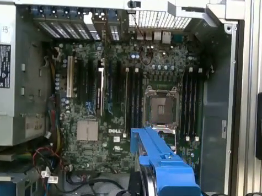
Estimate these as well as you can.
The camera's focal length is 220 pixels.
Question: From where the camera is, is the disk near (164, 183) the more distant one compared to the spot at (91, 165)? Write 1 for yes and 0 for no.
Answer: 0

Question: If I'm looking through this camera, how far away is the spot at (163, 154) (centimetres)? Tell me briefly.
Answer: Seen from the camera, the spot at (163, 154) lies at a depth of 13.3 cm.

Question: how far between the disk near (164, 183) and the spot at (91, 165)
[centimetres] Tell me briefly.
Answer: As the crow flies, the disk near (164, 183) to the spot at (91, 165) is 40.0 cm.

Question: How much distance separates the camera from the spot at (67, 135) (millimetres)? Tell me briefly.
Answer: The spot at (67, 135) appears at a camera distance of 469 mm.

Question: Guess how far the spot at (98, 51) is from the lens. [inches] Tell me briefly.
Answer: The spot at (98, 51) lies at roughly 18.7 in from the camera.

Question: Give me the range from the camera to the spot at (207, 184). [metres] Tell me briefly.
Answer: The spot at (207, 184) has a depth from the camera of 0.414 m.

